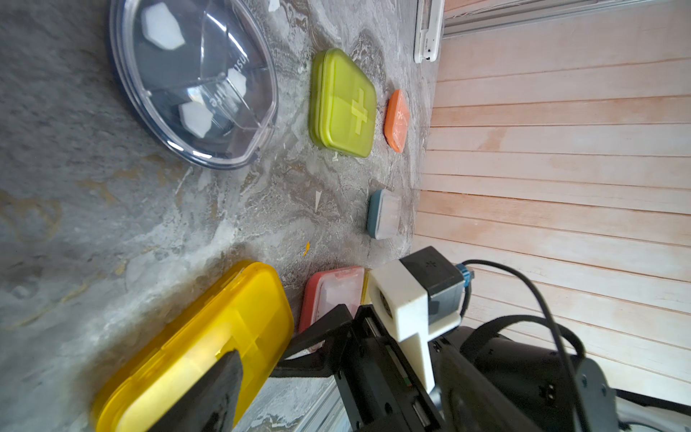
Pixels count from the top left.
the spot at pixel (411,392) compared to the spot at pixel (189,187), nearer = the spot at pixel (189,187)
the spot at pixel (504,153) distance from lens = 27.1 inches
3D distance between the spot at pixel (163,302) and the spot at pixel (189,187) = 2.1 inches
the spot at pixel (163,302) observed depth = 4.6 inches
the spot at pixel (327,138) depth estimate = 7.6 inches
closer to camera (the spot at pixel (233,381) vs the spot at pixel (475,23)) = the spot at pixel (233,381)
